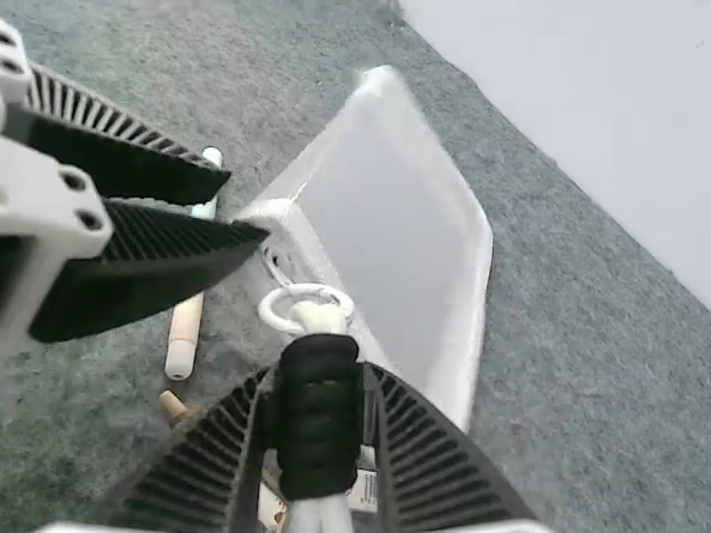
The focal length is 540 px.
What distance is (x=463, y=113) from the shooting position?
18.95 inches

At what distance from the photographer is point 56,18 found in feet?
1.184

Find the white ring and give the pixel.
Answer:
(307, 302)

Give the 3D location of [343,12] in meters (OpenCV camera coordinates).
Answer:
(-0.011, -0.238, 0.507)

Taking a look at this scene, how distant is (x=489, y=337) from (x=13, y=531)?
0.859ft

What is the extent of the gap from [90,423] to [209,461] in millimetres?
142

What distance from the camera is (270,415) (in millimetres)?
119

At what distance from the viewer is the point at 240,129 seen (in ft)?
1.203

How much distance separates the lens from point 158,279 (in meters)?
0.122

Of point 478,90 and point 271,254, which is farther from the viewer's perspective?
point 478,90

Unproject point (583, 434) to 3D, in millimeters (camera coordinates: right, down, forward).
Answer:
(138, 102, 329)

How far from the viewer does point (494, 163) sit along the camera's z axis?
459 mm

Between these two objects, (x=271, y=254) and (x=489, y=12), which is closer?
(x=271, y=254)

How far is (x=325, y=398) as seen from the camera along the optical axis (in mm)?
119

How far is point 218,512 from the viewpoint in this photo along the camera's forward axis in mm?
82

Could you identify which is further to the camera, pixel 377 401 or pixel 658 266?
pixel 658 266

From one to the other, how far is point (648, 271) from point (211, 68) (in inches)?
14.80

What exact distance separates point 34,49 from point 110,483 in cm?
27.7
